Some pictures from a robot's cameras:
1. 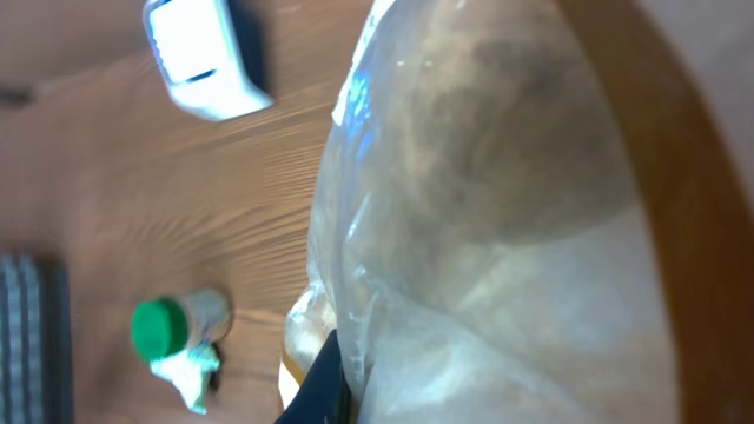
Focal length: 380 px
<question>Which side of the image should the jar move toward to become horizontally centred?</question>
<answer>right</answer>
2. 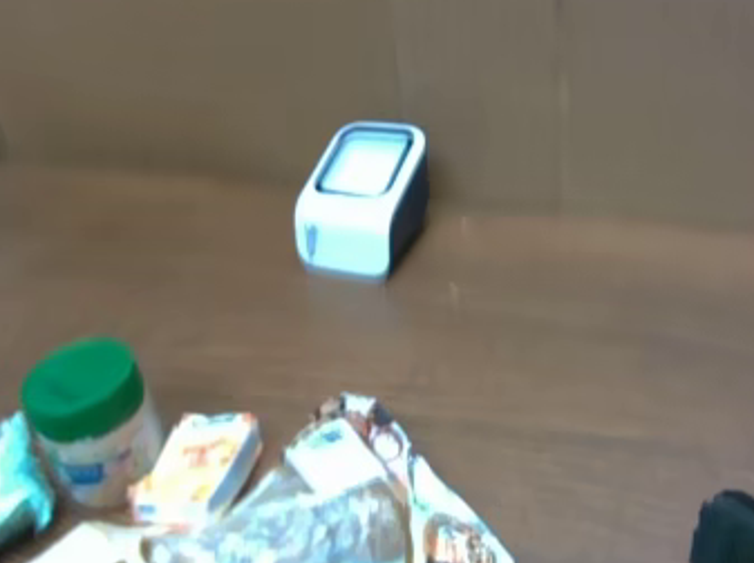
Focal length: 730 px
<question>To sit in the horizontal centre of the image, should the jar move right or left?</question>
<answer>right</answer>
